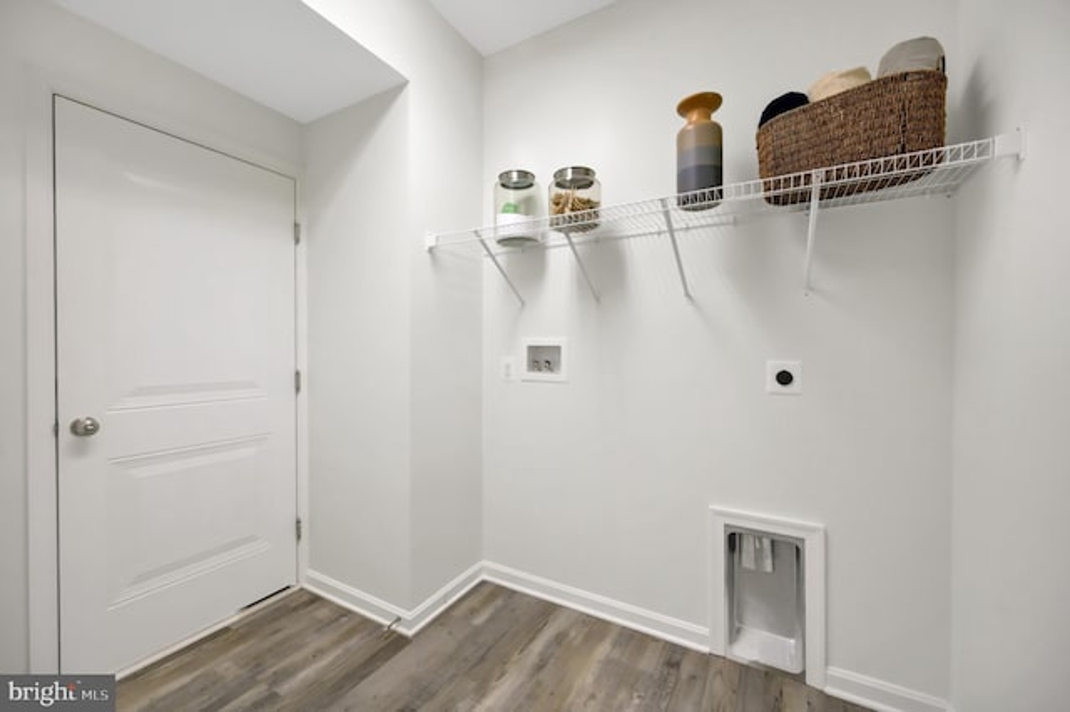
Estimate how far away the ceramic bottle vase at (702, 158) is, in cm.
139.7
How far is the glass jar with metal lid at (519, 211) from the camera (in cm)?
184.1
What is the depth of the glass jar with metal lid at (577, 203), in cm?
167.6
